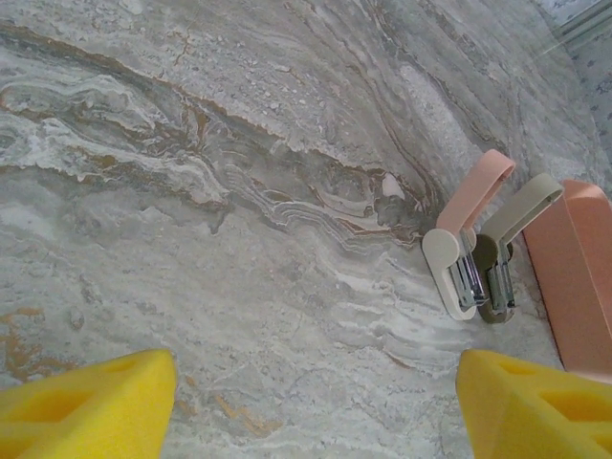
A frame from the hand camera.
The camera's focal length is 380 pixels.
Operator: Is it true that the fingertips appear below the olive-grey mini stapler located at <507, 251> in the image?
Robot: Yes.
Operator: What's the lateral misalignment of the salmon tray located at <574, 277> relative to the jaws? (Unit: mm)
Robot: 220 millimetres to the right or so.
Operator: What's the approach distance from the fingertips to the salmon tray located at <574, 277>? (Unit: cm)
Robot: Approx. 20.1 centimetres.
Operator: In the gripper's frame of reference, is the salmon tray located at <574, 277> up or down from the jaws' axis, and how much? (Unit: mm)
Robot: The up/down move of the end effector in its own frame that lines it up with the salmon tray located at <574, 277> is 101 millimetres down.
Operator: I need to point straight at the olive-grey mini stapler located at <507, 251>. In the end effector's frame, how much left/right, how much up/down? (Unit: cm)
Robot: It's 14.2 centimetres to the right and 6.1 centimetres down.
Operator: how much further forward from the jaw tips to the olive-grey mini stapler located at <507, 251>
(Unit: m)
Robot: 0.175 metres along the approach axis.
